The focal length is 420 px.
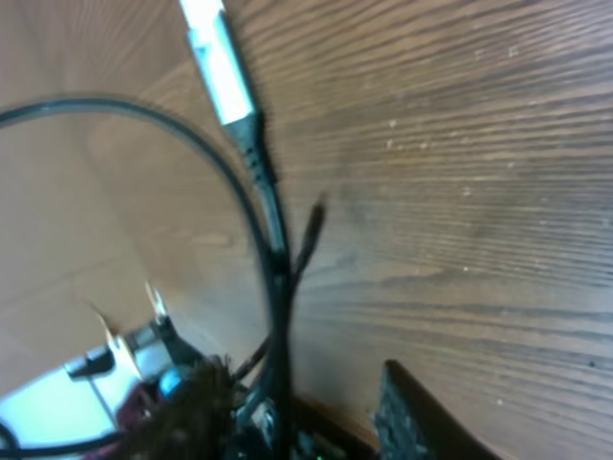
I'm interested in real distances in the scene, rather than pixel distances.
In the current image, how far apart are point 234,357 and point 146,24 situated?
0.438 metres

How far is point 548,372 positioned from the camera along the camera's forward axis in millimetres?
194

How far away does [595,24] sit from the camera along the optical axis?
125 millimetres

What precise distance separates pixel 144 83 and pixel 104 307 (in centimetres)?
53.2

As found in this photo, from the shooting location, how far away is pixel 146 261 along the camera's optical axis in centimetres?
78.0

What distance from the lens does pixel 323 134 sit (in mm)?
243

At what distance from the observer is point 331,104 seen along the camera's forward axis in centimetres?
22.7

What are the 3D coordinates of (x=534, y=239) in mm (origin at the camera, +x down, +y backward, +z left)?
(4, -171, -95)

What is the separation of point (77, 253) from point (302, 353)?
21.88 inches

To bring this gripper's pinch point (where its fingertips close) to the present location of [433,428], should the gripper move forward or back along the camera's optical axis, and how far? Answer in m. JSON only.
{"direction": "back", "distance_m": 0.032}

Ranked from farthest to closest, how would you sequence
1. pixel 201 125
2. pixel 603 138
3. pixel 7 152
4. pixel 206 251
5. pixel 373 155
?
pixel 7 152 > pixel 206 251 > pixel 201 125 > pixel 373 155 > pixel 603 138

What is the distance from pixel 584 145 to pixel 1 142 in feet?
2.696

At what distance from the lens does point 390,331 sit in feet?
0.915

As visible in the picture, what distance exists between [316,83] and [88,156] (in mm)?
673

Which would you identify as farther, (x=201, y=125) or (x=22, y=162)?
(x=22, y=162)

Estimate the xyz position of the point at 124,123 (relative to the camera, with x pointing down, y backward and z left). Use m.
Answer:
(-0.135, -0.523, 0.230)

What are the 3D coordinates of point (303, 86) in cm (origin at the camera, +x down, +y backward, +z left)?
(-8.3, -23.9, 0.2)

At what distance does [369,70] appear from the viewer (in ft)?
0.650

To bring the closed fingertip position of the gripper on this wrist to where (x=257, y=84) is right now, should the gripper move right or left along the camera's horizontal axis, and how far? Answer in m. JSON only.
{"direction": "left", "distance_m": 0.033}

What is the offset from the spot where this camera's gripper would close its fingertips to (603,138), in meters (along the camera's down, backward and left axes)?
(-0.065, -0.042, -0.099)

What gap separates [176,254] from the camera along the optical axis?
1.980ft

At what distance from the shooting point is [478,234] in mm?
191

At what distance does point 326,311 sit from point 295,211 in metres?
0.088

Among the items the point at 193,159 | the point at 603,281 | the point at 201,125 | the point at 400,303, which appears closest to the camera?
the point at 603,281

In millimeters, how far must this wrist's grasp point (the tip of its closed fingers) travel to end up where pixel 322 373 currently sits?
313

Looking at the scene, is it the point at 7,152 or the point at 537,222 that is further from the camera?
the point at 7,152

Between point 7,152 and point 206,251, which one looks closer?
point 206,251
